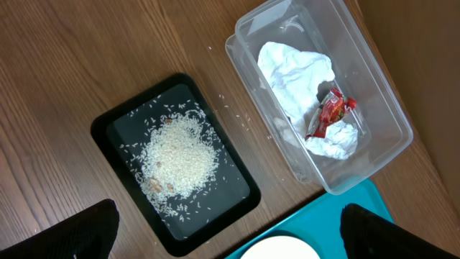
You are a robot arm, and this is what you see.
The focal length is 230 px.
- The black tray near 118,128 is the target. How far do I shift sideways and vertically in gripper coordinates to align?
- 0.198m left / 0.104m down
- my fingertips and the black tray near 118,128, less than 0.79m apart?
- yes
